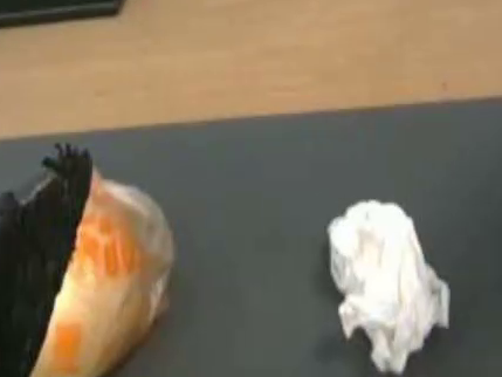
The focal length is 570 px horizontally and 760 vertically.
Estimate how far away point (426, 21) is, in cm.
41.9
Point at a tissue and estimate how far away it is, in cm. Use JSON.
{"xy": [386, 280], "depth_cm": 22.6}
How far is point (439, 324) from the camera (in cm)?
25.3
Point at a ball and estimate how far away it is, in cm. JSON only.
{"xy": [100, 294], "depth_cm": 22.8}
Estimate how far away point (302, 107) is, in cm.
36.9
